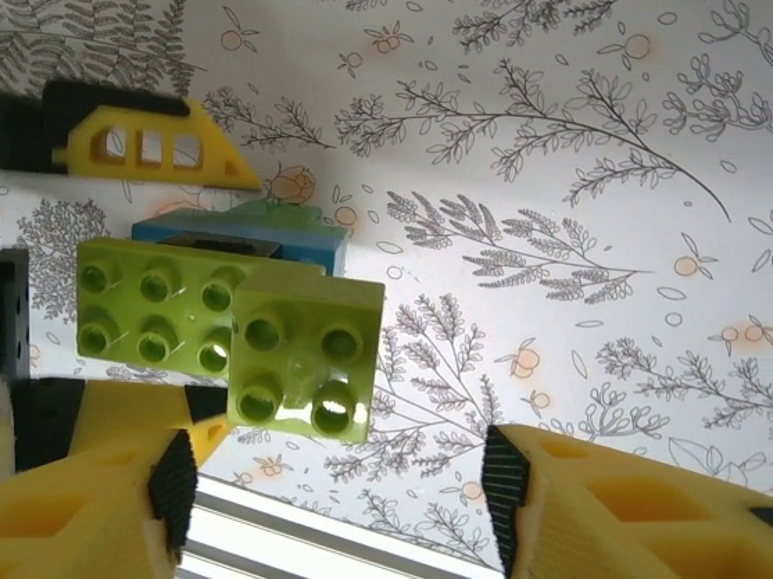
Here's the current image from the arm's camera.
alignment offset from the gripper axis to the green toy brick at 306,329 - 7 mm to the left; 6 mm up
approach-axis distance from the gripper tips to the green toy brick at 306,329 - 28 mm
